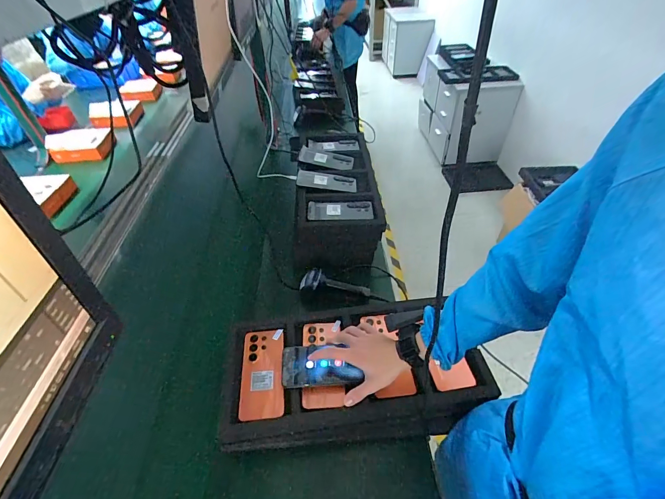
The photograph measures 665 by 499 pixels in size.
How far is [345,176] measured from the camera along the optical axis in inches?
38.93

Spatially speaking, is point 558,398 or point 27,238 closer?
point 27,238

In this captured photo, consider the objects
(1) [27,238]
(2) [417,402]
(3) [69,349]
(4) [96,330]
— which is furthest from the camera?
(2) [417,402]

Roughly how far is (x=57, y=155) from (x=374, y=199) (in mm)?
1391

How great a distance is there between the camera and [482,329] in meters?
0.46

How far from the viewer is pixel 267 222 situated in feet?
2.81

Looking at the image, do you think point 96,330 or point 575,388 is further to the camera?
point 575,388

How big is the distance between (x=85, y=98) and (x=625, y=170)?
2.04 metres

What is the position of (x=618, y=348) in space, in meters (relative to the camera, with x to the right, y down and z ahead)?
(0.208, 0.072, 0.242)

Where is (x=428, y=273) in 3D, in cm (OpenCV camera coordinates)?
(55.1, 14.0, 190.3)

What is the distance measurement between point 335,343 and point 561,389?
0.40 m

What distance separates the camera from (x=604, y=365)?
0.26 metres

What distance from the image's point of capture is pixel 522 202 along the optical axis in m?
1.58

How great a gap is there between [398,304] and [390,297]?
19.1 cm

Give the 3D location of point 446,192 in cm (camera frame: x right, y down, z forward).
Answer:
(77.8, -38.8, 226.2)

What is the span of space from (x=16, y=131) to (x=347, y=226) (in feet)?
5.57

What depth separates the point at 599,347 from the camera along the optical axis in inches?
10.28

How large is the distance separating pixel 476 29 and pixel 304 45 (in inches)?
37.48

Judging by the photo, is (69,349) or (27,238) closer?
(27,238)

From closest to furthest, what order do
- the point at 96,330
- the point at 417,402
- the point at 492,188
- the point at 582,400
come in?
1. the point at 96,330
2. the point at 582,400
3. the point at 417,402
4. the point at 492,188

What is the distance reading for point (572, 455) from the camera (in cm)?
29.7

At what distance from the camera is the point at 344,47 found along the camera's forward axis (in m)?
2.24

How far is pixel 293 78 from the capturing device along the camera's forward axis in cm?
160.6
